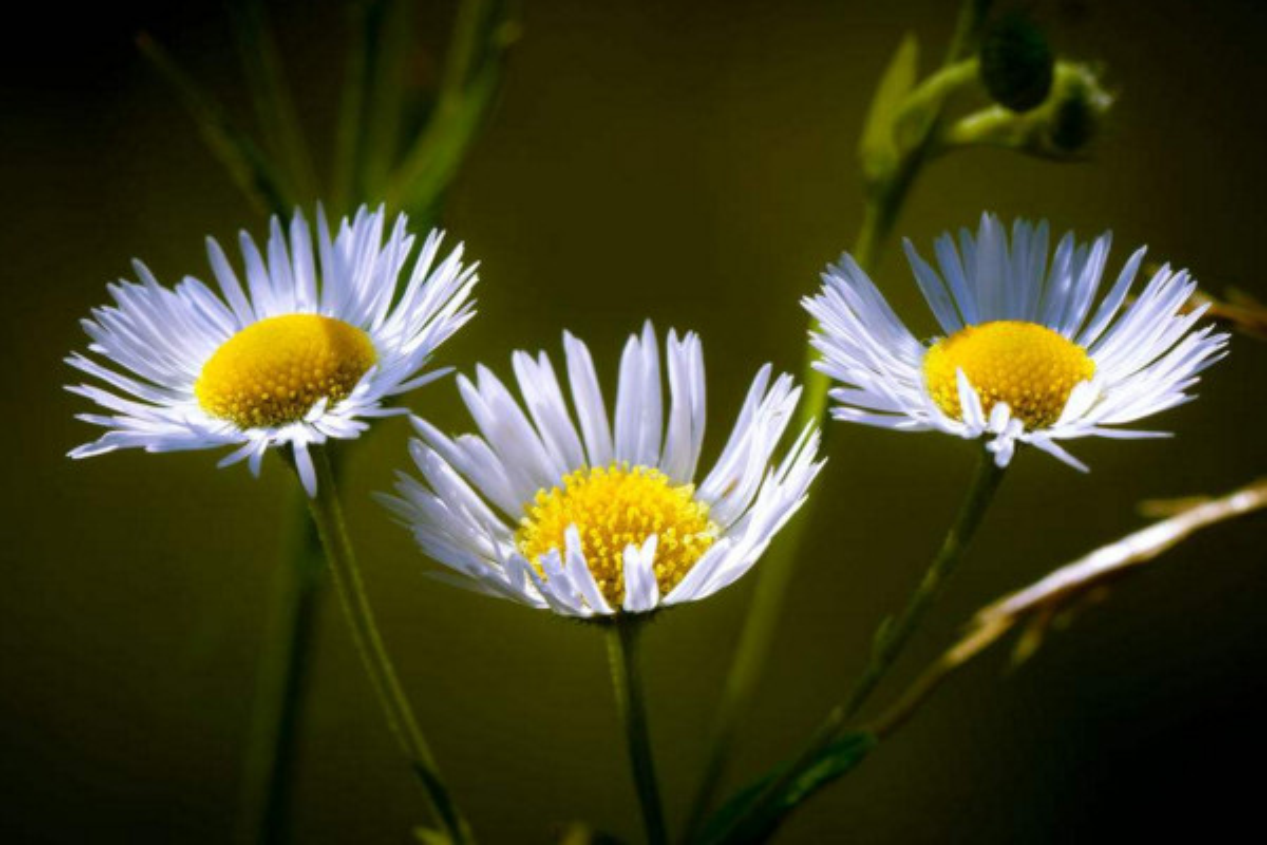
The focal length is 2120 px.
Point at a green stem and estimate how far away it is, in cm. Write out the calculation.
Location: (773, 565)
Edge pixels: (691, 837), (894, 197)
Apparent span = √((894 − 691)² + (837 − 197)²) = 671 px
Real span ≈ 2.9 cm
Depth = focal length × real span ÷ apparent span = 2120 × 2.9 ÷ 671 = 9.2 cm
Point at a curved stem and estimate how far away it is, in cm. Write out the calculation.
Location: (887, 639)
Edge pixels: (710, 841), (1001, 470)
Apparent span = √((1001 − 710)² + (841 − 470)²) = 472 px
Real span ≈ 1.8 cm
Depth = focal length × real span ÷ apparent span = 2120 × 1.8 ÷ 472 = 8.1 cm
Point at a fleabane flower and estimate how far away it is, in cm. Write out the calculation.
Location: (602, 484)
Edge pixels: (387, 505), (818, 463)
Apparent span = √((818 − 387)² + (505 − 463)²) = 433 px
Real span ≈ 1.8 cm
Depth = focal length × real span ÷ apparent span = 2120 × 1.8 ÷ 433 = 8.8 cm
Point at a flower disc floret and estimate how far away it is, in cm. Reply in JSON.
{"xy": [619, 524], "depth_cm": 8.6}
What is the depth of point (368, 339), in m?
0.088
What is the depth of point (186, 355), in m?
0.090
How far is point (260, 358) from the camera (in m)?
0.087
